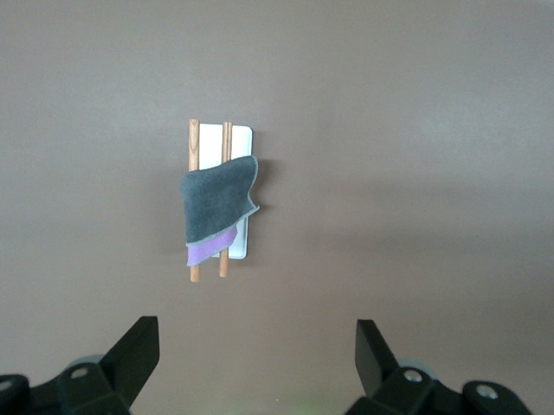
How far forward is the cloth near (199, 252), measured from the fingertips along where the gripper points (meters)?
0.335m
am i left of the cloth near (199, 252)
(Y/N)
N
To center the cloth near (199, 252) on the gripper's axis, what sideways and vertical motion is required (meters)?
0.110m to the left / 0.030m down
